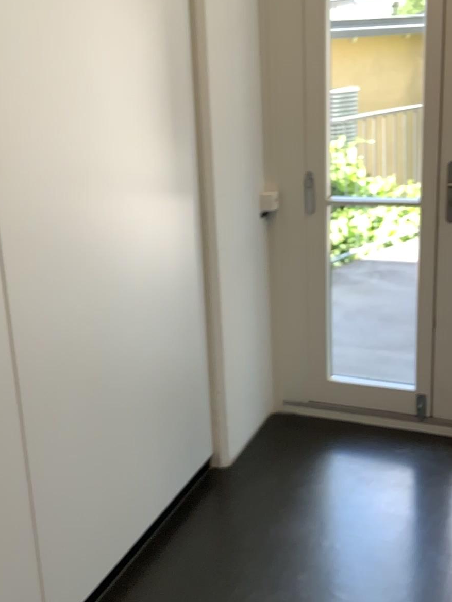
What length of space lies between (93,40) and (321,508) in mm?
1723

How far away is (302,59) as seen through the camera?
3.22 metres

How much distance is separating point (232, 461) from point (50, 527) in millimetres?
1184

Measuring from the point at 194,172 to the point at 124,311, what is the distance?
63 cm

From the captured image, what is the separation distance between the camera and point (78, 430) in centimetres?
231

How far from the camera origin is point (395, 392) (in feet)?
11.5

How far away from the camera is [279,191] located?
132 inches

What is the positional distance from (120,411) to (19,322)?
2.05 feet

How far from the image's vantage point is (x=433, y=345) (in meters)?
3.32

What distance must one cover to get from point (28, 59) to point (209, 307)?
4.30 ft

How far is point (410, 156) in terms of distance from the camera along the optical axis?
3.13 metres

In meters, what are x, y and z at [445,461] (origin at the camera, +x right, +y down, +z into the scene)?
(0.84, 0.62, 3.20)

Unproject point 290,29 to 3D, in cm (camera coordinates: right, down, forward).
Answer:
(25, -105, 320)

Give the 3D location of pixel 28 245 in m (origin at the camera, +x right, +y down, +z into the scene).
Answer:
(-0.48, -0.14, 2.01)

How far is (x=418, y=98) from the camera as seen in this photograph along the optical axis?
3.05m

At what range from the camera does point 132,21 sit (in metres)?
2.41

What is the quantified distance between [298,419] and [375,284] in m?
0.68

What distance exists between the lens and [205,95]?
9.31 feet
